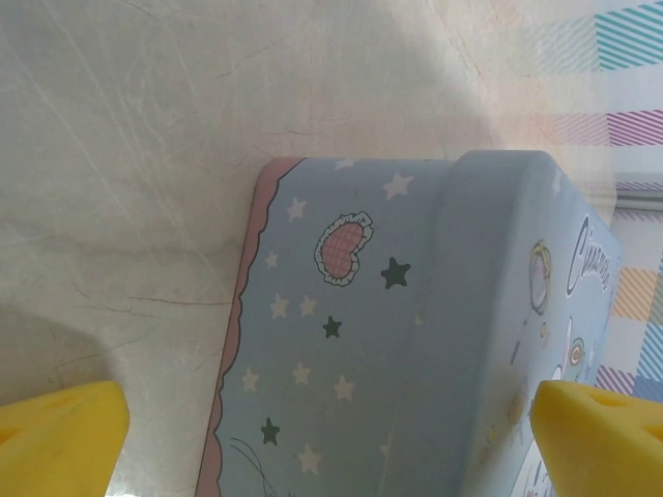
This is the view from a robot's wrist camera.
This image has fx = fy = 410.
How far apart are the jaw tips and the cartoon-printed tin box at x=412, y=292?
about 1.3 inches
